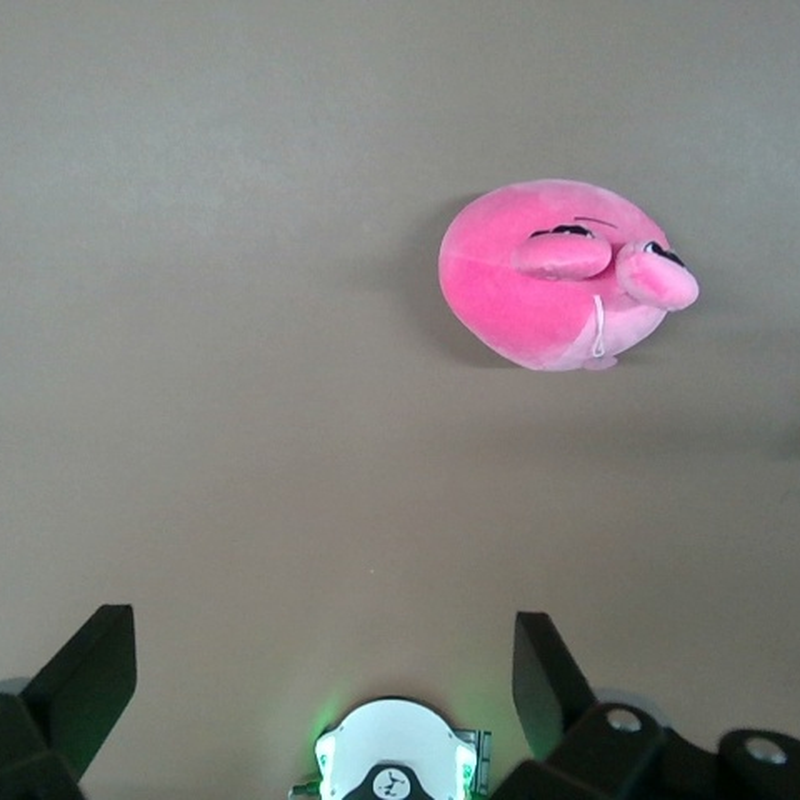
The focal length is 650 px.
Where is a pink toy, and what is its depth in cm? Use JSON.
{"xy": [559, 274], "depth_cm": 42.9}
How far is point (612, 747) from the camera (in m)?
0.099
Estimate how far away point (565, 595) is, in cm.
67.1
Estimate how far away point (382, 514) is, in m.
0.672
